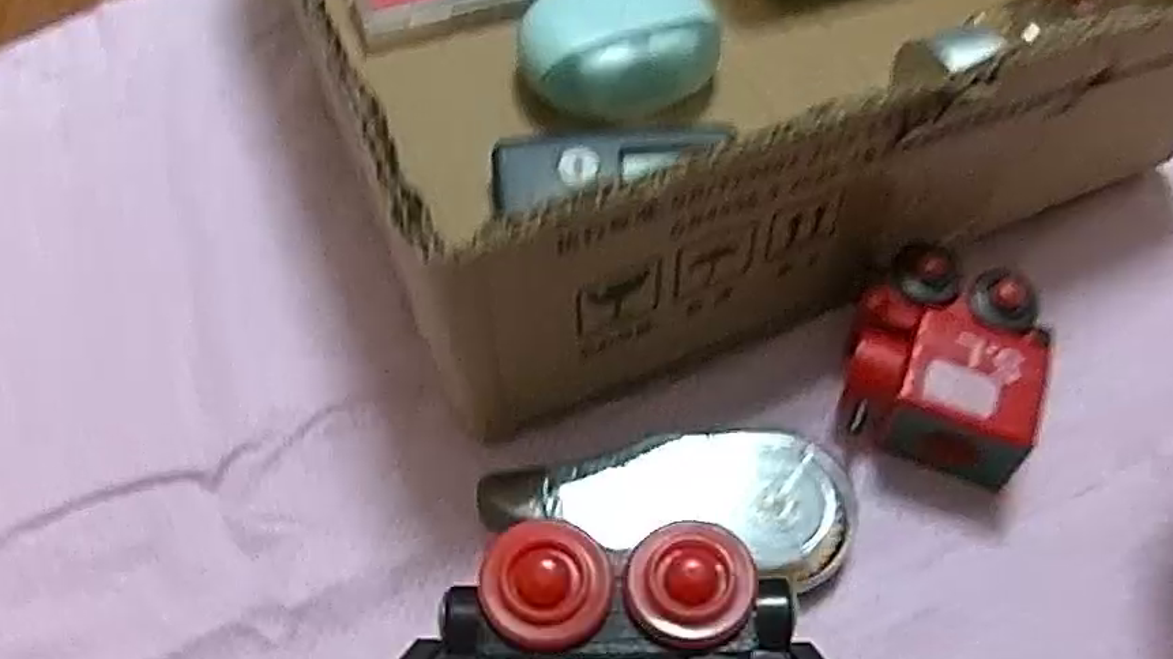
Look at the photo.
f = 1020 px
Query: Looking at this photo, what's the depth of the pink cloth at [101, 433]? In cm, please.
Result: The camera is 24.8 centimetres from the pink cloth at [101, 433].
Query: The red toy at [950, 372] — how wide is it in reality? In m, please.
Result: Close to 0.050 metres.
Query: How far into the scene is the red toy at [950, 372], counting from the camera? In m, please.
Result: That's 0.230 metres.
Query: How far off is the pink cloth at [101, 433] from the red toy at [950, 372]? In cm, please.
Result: roughly 21.8 centimetres
